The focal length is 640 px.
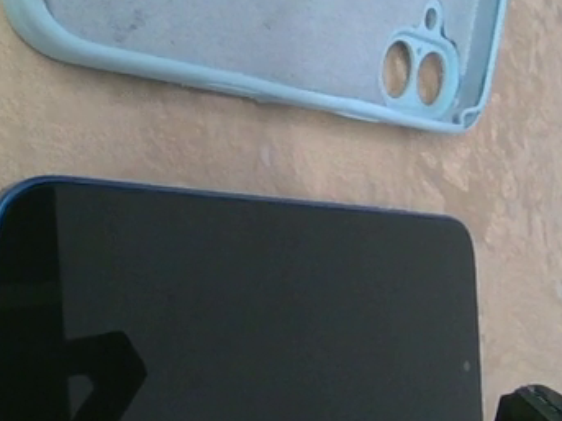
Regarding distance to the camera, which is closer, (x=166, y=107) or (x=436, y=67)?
(x=166, y=107)

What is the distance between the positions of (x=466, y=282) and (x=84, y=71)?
128 millimetres

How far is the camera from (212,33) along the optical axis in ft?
0.46

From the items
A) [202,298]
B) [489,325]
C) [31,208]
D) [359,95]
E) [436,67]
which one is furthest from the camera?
[489,325]

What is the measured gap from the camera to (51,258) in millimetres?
105

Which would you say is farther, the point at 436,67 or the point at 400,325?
the point at 436,67

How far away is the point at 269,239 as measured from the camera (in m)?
0.14

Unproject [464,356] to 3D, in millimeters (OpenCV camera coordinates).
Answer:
(52, 42, 191)

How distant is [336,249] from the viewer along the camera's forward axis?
15.6 centimetres

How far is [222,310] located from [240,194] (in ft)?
0.10

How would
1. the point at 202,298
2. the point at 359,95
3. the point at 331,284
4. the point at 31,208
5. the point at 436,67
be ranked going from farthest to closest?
the point at 436,67
the point at 359,95
the point at 331,284
the point at 202,298
the point at 31,208

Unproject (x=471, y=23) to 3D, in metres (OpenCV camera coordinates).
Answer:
(0.059, -0.059, 0.207)

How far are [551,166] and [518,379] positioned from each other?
0.09 m

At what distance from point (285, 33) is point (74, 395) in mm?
95

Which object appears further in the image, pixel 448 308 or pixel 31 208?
pixel 448 308

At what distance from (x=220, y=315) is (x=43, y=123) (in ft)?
0.17

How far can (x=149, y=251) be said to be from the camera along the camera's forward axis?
119 mm

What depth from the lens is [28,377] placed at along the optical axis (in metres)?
0.10

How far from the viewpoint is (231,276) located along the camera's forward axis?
13.2 cm

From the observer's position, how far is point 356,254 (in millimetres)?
161

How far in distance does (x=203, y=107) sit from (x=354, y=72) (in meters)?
0.05

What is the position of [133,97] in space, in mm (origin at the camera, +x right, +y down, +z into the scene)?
(-30, -23, 127)

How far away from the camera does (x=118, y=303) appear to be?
0.11m
